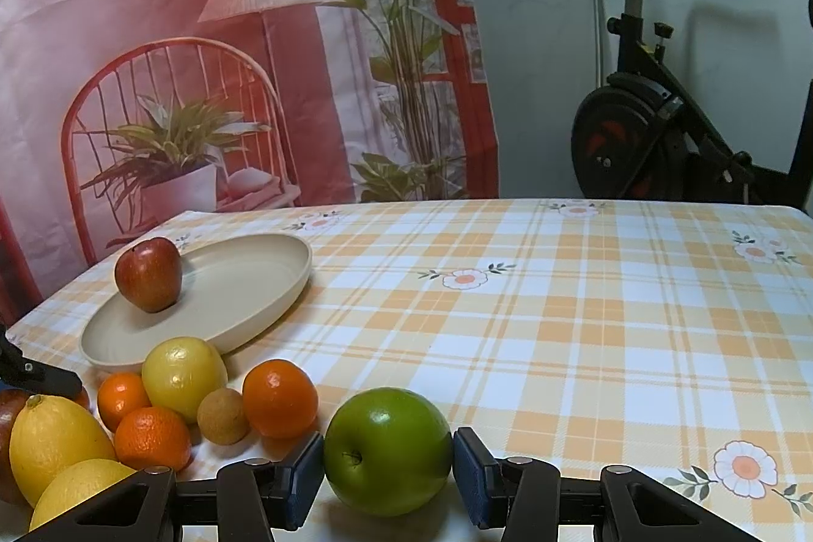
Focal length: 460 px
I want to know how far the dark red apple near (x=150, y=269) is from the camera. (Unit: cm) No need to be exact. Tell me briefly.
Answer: Roughly 32 cm.
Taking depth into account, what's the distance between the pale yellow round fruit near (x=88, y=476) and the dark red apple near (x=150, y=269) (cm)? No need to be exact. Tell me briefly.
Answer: Somewhere around 23 cm.
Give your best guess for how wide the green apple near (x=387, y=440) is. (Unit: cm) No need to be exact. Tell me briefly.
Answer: About 4 cm, judging by the image.
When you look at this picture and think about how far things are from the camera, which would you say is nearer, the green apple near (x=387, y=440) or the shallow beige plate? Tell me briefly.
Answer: The green apple is nearer.
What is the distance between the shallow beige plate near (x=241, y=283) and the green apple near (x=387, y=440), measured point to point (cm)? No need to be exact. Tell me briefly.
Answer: Around 28 cm, point to point.
